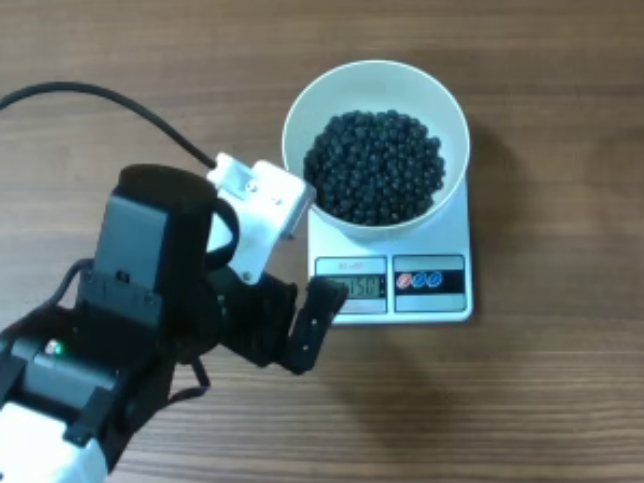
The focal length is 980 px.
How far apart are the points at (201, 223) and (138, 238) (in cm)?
4.0
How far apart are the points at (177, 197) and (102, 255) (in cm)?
5.3
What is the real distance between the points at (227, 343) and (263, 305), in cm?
4.5
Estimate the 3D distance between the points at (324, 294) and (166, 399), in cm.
14.5
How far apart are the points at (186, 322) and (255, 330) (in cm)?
7.7
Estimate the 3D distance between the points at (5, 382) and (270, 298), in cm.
19.9
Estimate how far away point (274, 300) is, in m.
0.65
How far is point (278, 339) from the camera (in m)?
0.66
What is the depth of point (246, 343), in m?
0.67
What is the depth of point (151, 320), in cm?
55.1
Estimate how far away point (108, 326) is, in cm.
55.9
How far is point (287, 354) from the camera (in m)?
0.68
